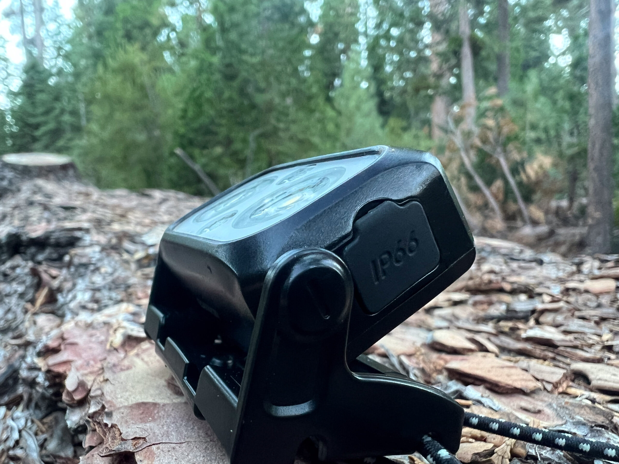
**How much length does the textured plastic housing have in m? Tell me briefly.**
Around 0.073 meters long.

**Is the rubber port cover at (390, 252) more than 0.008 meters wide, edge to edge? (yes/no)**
Yes

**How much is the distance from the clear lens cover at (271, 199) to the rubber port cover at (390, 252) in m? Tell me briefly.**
approx 0.040 meters

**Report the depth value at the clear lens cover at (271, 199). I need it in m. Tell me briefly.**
Depth: 0.175 meters.

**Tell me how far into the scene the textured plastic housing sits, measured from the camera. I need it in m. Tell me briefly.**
I'd estimate 0.146 meters.

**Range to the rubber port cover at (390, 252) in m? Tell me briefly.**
That's 0.150 meters.

